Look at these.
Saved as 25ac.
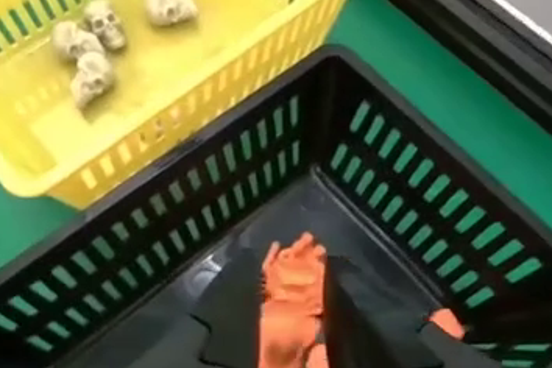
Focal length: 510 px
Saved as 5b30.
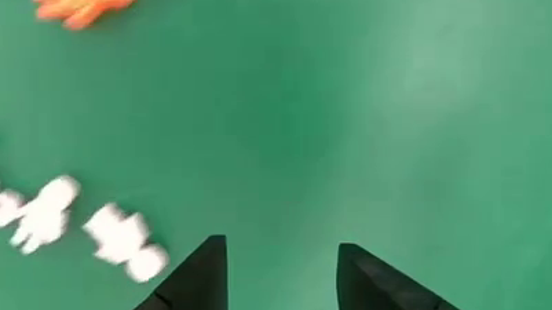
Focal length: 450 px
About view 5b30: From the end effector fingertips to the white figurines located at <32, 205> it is 13.4 centimetres.
